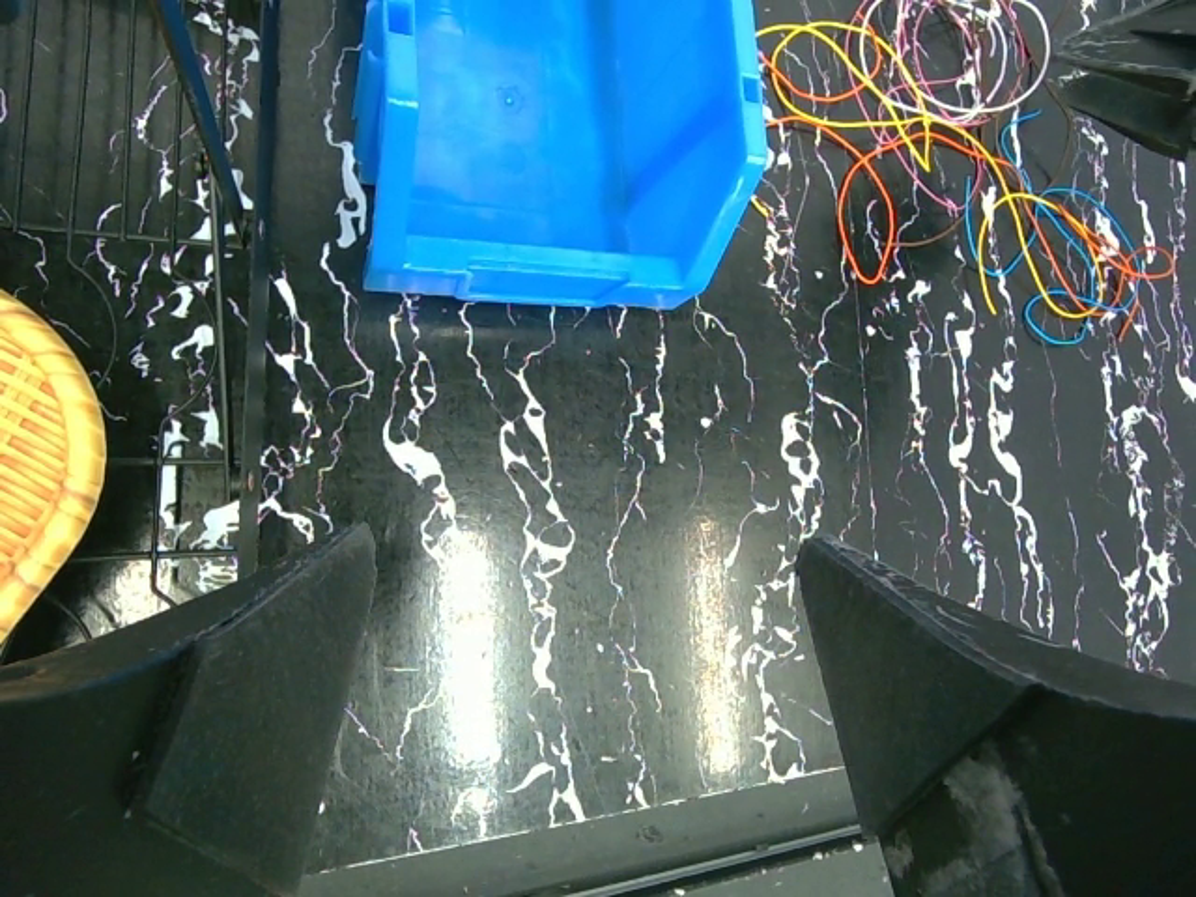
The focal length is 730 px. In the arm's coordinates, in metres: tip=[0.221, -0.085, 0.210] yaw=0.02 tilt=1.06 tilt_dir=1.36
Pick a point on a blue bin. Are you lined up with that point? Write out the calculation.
Blue bin: pixel (563, 150)
Spot straight below the gripper: (427, 554)
Gap right in the picture ~ 0.058 m
Gap up in the picture ~ 0.212 m
Picture right, in the arm's axes = (cos(yaw), sin(yaw)) = (cos(0.02), sin(0.02)) = (1.000, 0.020)
Picture up, in the arm's axes = (-sin(yaw), cos(yaw)) = (-0.020, 1.000)
Move = gap right * picture right + gap up * picture up = 0.058 * (1.000, 0.020) + 0.212 * (-0.020, 1.000) = (0.054, 0.213) m
Target = tip + move = (0.221, -0.085) + (0.054, 0.213) = (0.275, 0.128) m
Distance to move = sqrt(0.054**2 + 0.213**2) = 0.220 m
Lined up (within 0.02 m)? 0.220 >= 0.02, so no
